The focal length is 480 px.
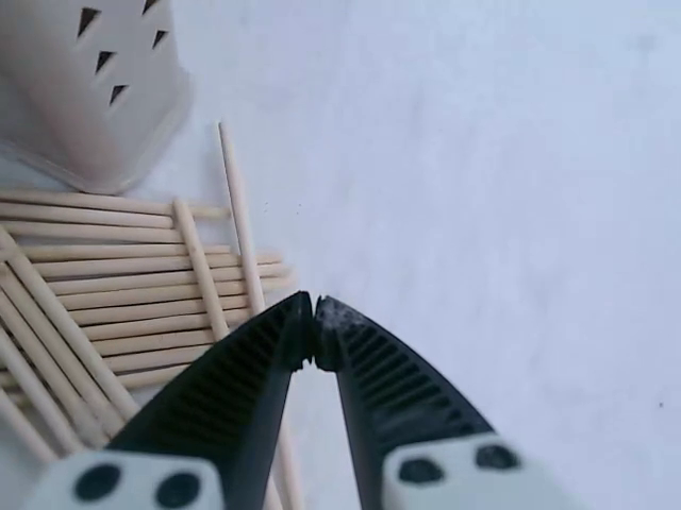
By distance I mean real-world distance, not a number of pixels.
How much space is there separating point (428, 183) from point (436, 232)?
2.6 cm

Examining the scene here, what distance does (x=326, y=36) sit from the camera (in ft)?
0.852

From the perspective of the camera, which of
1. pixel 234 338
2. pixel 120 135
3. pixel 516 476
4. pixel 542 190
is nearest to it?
pixel 516 476

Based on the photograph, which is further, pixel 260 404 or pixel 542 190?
pixel 542 190

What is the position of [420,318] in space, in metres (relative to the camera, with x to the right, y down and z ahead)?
(0.031, 0.028, 0.211)

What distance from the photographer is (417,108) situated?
25.3 centimetres

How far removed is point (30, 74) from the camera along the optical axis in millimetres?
127

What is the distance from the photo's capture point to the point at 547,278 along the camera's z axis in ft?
0.753

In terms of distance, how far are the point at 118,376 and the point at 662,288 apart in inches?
9.84

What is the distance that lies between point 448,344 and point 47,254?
0.537 feet

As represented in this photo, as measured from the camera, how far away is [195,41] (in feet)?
0.794

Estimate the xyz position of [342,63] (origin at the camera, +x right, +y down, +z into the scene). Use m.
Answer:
(-0.004, -0.102, 0.255)

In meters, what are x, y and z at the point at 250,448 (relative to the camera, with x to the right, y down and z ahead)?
(-0.018, 0.035, 0.086)

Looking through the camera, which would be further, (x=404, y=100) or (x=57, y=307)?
(x=404, y=100)

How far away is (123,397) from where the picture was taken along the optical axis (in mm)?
169

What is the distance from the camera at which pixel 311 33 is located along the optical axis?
25.8 centimetres

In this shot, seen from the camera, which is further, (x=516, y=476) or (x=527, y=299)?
(x=527, y=299)

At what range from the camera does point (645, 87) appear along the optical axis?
11.48 inches

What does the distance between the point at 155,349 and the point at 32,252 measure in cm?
5.9

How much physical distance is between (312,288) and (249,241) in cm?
3.3

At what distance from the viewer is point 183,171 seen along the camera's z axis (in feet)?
0.698

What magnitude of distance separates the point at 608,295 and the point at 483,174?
8.4 centimetres

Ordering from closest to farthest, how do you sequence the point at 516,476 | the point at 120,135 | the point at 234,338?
the point at 516,476 < the point at 234,338 < the point at 120,135
